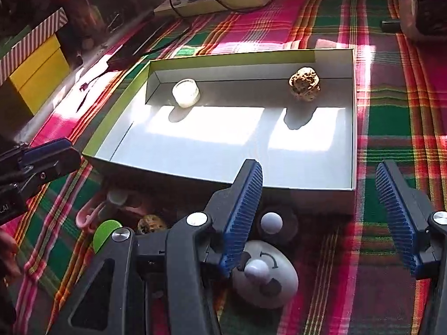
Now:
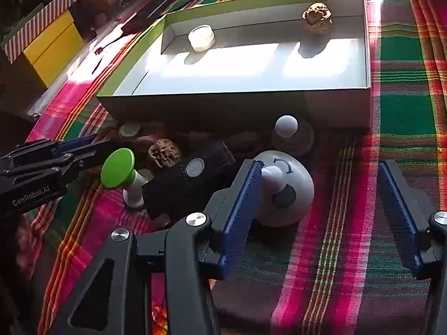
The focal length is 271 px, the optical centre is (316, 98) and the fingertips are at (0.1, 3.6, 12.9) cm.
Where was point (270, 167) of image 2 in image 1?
[256, 261]
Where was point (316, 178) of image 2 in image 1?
[299, 269]
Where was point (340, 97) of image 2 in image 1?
[324, 194]
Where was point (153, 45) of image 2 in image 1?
[138, 93]
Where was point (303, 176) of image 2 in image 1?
[287, 269]
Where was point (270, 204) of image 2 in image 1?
[258, 292]
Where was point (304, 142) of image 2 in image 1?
[289, 232]
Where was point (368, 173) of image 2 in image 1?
[350, 263]
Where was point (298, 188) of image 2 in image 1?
[282, 281]
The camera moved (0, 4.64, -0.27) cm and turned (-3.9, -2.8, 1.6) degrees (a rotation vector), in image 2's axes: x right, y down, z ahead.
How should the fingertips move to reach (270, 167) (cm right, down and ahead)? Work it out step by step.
Same point in image 1: (256, 261)
Lens distortion: too large to triangulate
Depth by eye: about 13.7 cm
Right of the camera = (x - centre x) * depth / focal length = (270 - 316) * 13.7 / 271 = -2.3 cm
Down from the camera = (y - centre y) * depth / focal length = (167 - 98) * 13.7 / 271 = 3.5 cm
From the fingertips = (right, down, depth) - fingertips = (-2.3, 3.5, 13.7) - (0.1, 3.6, 12.9) = (-2.4, -0.1, 0.8) cm
Between the fingers? maybe
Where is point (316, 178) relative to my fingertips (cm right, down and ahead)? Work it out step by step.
Same point in image 1: (299, 269)
Lens distortion: too large to triangulate
Depth by eye: about 15.5 cm
Right of the camera = (x - centre x) * depth / focal length = (316 - 316) * 15.5 / 271 = 0.0 cm
Down from the camera = (y - centre y) * depth / focal length = (178 - 98) * 15.5 / 271 = 4.6 cm
From the fingertips = (right, down, depth) - fingertips = (0.0, 4.6, 15.5) - (0.1, 3.6, 12.9) = (-0.1, 1.0, 2.6) cm
Between the fingers? no
